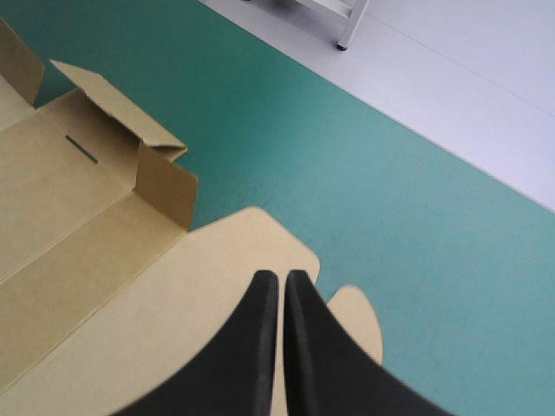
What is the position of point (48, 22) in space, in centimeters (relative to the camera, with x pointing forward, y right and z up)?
(67.1, -35.4, 25.6)

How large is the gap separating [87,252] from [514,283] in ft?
1.85

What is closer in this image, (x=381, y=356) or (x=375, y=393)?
(x=375, y=393)

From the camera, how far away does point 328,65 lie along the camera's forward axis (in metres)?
1.79

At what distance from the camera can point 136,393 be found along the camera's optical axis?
42.6 centimetres

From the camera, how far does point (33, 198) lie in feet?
1.68

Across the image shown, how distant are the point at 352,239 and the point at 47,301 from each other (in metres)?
0.37

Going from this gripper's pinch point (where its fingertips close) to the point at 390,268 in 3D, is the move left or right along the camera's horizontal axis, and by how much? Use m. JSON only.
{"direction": "right", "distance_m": 0.151}

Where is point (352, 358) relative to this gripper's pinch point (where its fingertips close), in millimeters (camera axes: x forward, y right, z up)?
(-45, 12, 2)

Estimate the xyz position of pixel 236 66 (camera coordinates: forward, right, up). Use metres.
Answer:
(0.717, -0.067, 0.203)

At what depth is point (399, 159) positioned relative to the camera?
686 mm

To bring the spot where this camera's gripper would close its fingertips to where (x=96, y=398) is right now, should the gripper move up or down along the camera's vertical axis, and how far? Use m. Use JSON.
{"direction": "down", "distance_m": 0.170}

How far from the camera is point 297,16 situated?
1.94 metres

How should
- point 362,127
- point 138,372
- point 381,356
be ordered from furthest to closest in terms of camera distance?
point 362,127 > point 381,356 > point 138,372

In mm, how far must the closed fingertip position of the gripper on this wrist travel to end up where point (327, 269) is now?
439

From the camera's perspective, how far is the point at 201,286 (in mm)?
500

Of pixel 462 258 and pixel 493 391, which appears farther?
pixel 462 258

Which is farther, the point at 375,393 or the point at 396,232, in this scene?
the point at 396,232

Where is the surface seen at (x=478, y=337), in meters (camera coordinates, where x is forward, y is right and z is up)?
(0.544, 0.254, -0.189)

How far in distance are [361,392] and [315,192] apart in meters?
0.55

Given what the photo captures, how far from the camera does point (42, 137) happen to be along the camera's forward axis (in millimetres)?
561

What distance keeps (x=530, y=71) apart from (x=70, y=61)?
2.11 meters

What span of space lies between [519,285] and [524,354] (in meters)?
0.10

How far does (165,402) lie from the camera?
0.06 m

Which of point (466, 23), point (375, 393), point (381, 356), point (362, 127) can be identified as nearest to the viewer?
point (375, 393)

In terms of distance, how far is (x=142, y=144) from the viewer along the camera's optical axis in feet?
1.65

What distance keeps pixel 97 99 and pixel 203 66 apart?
212 mm
